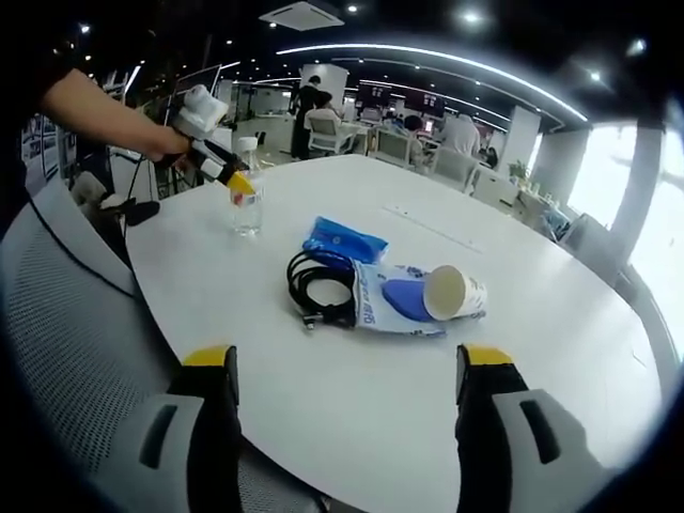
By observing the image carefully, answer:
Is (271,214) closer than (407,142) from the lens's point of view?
Yes

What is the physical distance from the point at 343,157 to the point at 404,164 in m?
1.47

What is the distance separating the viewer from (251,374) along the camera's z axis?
7.63 inches

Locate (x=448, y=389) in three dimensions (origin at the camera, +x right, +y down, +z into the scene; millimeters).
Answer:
(120, 161, 208)

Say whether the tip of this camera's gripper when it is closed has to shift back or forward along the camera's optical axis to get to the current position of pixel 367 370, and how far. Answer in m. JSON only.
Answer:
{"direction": "forward", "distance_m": 0.096}

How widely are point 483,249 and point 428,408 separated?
46.7 cm

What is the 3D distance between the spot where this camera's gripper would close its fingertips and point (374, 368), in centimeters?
12.6

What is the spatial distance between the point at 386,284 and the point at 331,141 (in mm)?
2883

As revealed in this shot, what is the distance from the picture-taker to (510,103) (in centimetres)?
338.2

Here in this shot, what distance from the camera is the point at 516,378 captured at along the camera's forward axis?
63 mm

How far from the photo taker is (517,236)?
67.7 cm

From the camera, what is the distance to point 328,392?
19.5cm

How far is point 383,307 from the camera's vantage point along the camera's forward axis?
0.928ft

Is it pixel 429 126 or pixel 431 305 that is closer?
pixel 431 305

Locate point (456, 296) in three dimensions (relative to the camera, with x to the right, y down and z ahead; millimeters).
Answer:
(137, 55, 251)

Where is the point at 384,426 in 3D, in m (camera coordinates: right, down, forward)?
(0.038, 0.171, 0.169)

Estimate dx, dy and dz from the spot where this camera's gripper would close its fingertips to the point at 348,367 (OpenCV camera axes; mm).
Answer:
(-8, 71, 97)

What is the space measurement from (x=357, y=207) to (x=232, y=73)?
664.0 centimetres

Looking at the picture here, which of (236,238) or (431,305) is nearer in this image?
(431,305)

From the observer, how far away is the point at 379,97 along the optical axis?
2.95 meters

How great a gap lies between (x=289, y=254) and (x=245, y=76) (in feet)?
22.19

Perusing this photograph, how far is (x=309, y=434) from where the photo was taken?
0.15 metres

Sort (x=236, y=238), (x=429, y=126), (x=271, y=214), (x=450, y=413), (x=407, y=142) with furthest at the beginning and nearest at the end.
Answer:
(x=429, y=126) → (x=407, y=142) → (x=271, y=214) → (x=236, y=238) → (x=450, y=413)

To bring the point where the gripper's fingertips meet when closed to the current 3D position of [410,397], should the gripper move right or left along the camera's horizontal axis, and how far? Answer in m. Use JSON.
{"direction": "right", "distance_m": 0.059}

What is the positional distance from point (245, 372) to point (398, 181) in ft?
2.81

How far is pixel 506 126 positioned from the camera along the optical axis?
376.2 cm

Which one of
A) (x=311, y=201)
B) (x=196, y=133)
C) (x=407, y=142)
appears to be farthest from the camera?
(x=407, y=142)
